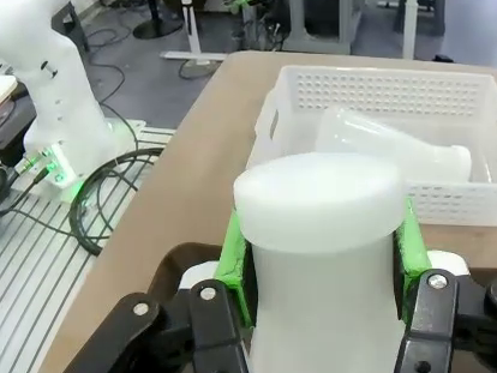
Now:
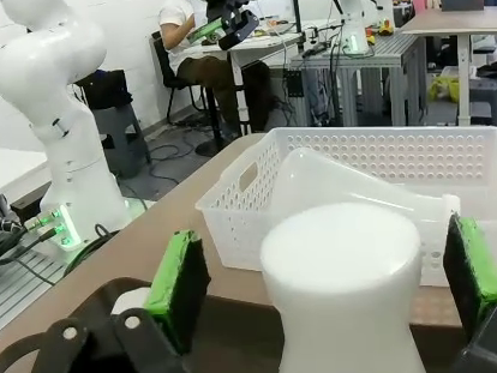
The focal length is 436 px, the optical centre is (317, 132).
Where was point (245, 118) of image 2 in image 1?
[188, 0]
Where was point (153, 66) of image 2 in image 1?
out of view
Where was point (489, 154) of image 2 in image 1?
[482, 98]
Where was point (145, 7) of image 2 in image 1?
out of view
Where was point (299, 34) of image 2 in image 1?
out of view
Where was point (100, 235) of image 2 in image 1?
[94, 167]
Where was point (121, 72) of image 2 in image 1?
out of view
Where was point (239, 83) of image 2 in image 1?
out of view
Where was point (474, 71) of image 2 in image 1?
out of view
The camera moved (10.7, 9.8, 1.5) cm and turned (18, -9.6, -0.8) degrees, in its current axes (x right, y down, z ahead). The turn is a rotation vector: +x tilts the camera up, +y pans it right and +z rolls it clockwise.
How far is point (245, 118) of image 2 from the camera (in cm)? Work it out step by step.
Same point in image 1: (188, 0)
Lens distortion: too large to triangulate
Depth by eye: about 259.2 cm
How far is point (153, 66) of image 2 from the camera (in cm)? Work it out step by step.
Same point in image 1: out of view, so can't triangulate
Depth by eye: about 382.4 cm
